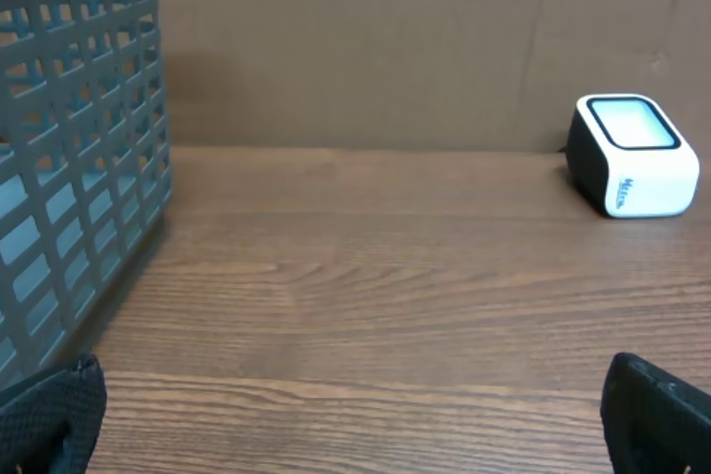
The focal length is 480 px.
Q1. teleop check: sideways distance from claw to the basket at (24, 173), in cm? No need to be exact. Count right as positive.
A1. -15

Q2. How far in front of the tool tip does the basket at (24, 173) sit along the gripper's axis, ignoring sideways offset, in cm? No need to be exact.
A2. 14

